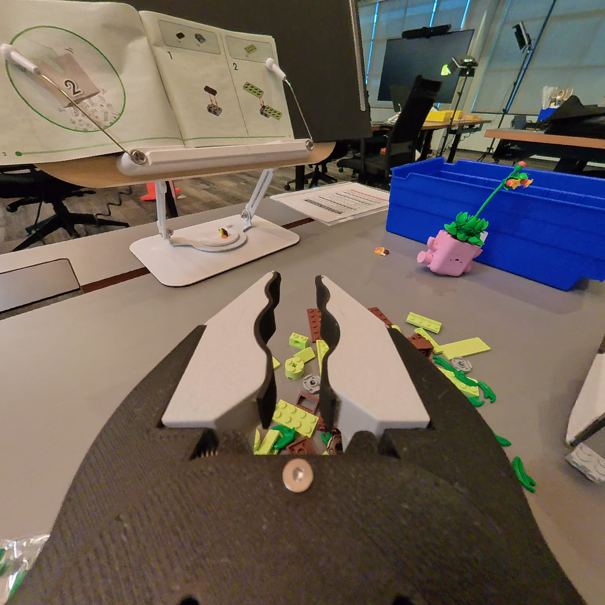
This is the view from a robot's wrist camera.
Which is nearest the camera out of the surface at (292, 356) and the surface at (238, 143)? The surface at (292, 356)
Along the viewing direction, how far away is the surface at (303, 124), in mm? 320 mm
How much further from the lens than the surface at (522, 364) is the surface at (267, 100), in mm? 56 mm
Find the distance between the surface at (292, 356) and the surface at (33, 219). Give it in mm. 3020 mm
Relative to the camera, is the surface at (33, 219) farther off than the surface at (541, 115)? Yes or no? Yes
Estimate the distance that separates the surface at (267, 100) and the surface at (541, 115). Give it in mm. 2525 mm
